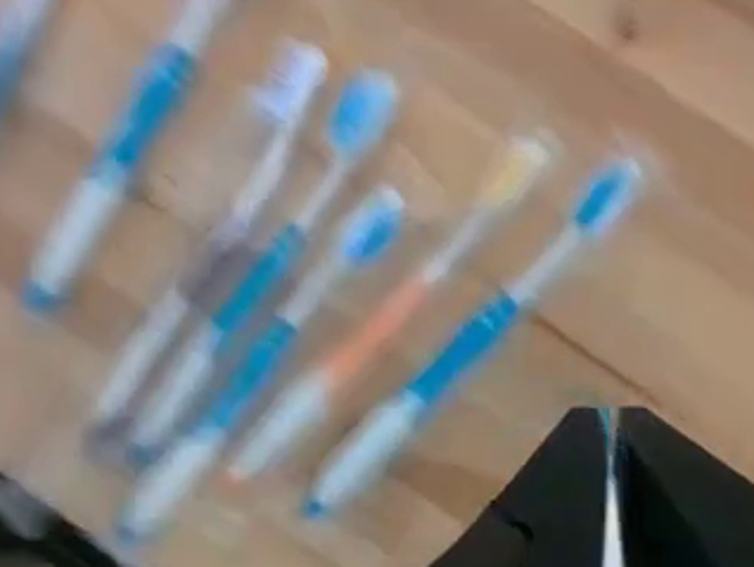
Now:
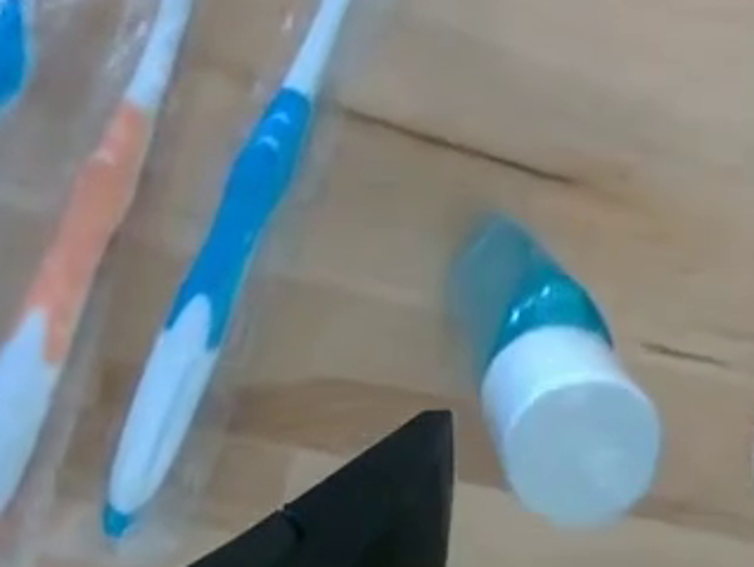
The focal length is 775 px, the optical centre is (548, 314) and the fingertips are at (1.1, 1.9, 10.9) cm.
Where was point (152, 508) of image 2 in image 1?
[334, 509]
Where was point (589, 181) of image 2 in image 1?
[651, 392]
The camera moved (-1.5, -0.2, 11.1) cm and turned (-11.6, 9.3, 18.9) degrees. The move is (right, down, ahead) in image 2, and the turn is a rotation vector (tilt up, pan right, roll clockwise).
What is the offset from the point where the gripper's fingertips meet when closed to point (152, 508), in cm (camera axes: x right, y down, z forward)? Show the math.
In image 1: (334, 509)
Lens distortion: small
With the camera's turn undone = (334, 509) rotated by (11.6, -9.3, -18.9) degrees = (257, 436)
Shift in x = 257 - 152 = 105 px
Pixels from centre = 257 - 548 = -291 px
Depth = (focal length · move right - pixels from centre · move ahead) / shift = (775 · (-1.5) - (-291) · 11.1) / 105 = (-1162.5 - (-3230.1)) / 105 = 2067.6 / 105 = 19.7 cm
Right of the camera = (x - centre x) · depth / focal length = (152 - 548) · 19.7 / 775 = -10.1 cm
Down from the camera = (y - centre y) · depth / focal length = (508 - 314) · 19.7 / 775 = 4.9 cm
From the fingertips = (right, down, depth) - fingertips = (-10.1, 4.9, 19.7) - (1.1, 1.9, 10.9) = (-11.2, 3.0, 8.8) cm
If I closed now, would that point be between the fingertips? no
